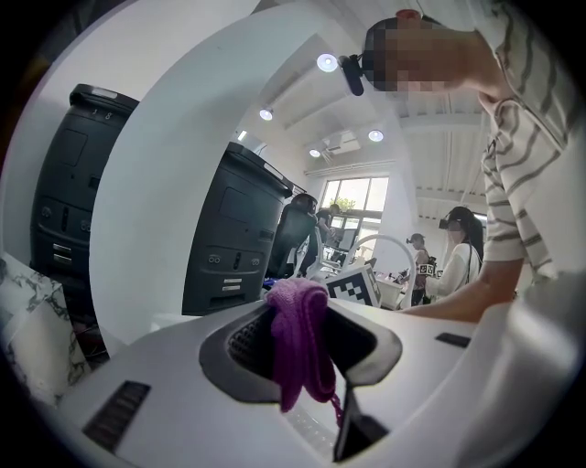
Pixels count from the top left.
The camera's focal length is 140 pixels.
Point [281, 194] is at a depth of 0.8 metres.
From where the picture was taken, point [295, 271] is about 1.4 metres away.
The purple cloth at pixel [298, 344] lies at a distance from point [320, 113] of about 6.1 metres.
